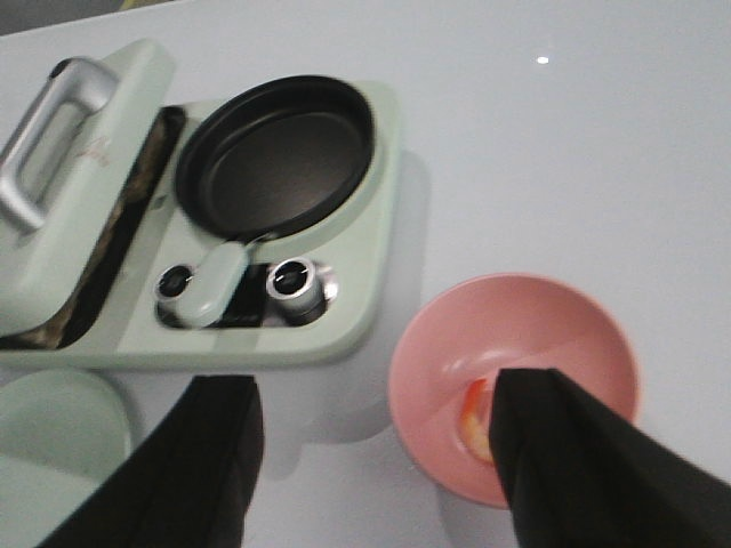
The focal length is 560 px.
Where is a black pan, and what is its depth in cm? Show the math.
Location: (275, 160)
Endpoints: (181, 207), (370, 112)
Apparent span = √((370 - 181)² + (207 - 112)²) = 212 px
Physical span ≈ 16.3 cm
Depth = focal length × physical span / apparent span = 560 × 16.3 / 212 = 43.1 cm
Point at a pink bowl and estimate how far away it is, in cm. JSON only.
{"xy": [491, 324], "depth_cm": 36.0}
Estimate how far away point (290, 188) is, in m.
0.438
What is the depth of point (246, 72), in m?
0.651
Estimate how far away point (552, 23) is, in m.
0.565
